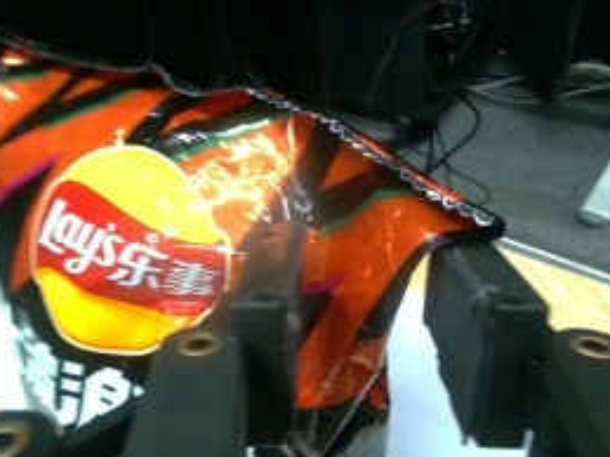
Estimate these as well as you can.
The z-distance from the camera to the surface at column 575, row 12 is 1.26 m.
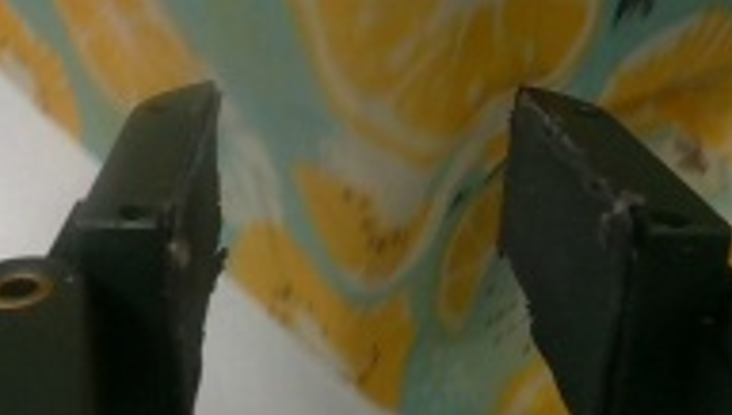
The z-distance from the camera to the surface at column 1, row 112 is 0.22 m.
